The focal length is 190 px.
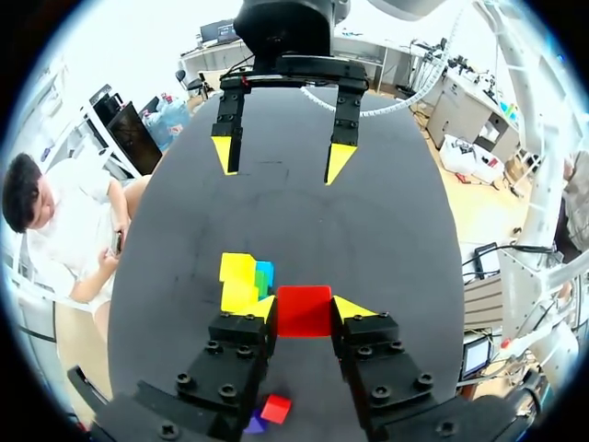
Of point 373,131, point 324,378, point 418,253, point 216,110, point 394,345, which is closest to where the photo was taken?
point 394,345

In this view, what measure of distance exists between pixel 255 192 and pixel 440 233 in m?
0.35

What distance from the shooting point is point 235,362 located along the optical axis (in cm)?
5.2

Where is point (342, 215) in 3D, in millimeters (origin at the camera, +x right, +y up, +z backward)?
(64, 16, -311)

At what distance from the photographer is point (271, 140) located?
1.284 ft

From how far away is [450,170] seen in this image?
1.39 meters

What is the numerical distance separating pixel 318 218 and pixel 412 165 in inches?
10.09

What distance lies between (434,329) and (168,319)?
0.42m

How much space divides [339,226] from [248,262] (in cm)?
16.2

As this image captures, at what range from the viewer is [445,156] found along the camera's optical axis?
1.35 m

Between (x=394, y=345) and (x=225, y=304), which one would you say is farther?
(x=225, y=304)

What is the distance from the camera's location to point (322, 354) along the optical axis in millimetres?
218

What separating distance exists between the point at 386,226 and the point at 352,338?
268 mm

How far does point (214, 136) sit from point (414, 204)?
1.112ft

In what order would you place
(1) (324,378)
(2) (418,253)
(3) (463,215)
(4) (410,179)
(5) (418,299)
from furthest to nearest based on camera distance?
1. (3) (463,215)
2. (4) (410,179)
3. (2) (418,253)
4. (5) (418,299)
5. (1) (324,378)

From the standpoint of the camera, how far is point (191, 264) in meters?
0.27

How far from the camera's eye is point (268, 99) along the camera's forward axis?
0.48 m

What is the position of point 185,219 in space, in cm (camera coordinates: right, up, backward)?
(-21.5, 1.0, -30.7)

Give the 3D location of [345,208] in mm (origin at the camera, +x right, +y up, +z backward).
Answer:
(70, 27, -316)

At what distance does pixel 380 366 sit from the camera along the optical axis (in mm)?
49

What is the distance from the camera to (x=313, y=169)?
1.155 feet

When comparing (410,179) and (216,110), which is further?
(216,110)
